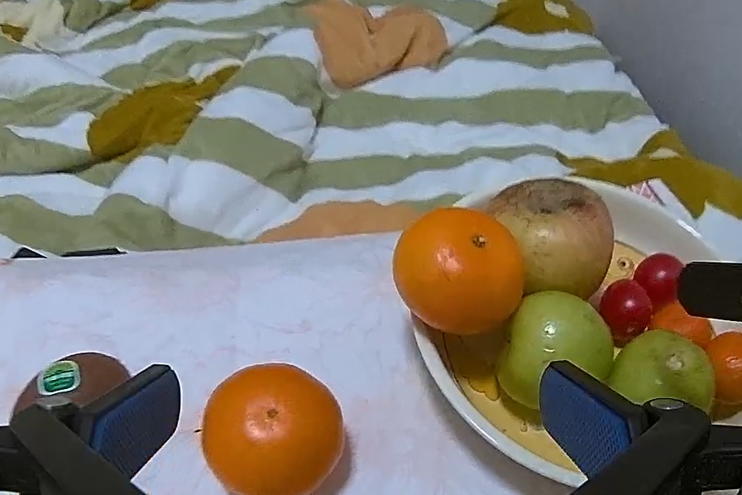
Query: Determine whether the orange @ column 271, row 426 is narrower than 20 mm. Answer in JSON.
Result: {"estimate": false}
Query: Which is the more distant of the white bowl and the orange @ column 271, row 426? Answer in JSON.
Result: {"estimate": "white bowl"}
